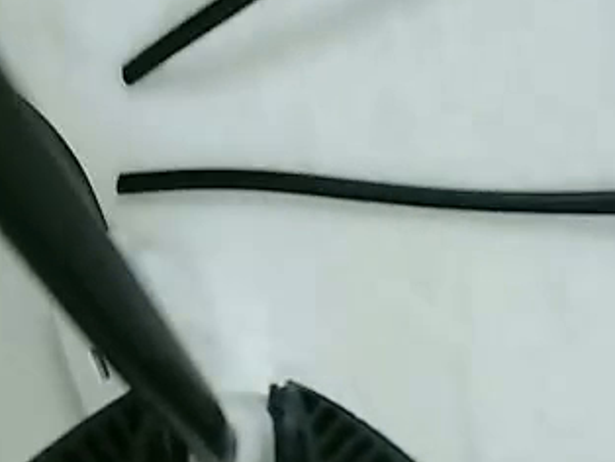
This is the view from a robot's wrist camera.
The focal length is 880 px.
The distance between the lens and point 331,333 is 7.5 inches.
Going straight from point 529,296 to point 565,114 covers 1.5 inches.
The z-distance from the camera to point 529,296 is 7.2 inches.
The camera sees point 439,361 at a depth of 7.3 inches.
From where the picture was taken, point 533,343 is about 7.2 inches away.
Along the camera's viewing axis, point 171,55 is 7.6 inches out.
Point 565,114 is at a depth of 7.1 inches.
